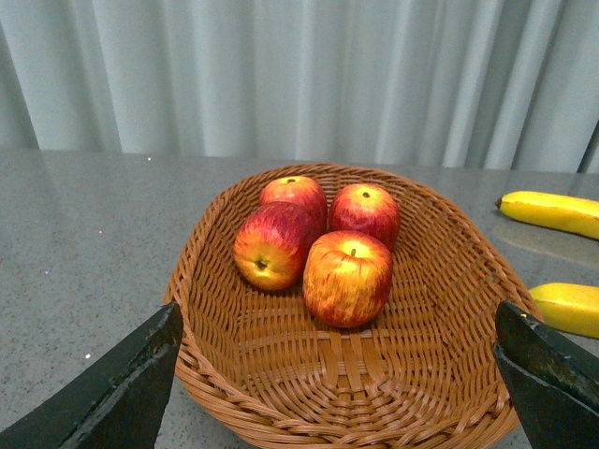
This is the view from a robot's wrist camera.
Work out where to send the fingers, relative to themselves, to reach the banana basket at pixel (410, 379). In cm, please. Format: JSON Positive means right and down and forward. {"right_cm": 6.5, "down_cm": 13.9, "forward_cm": 8.6}
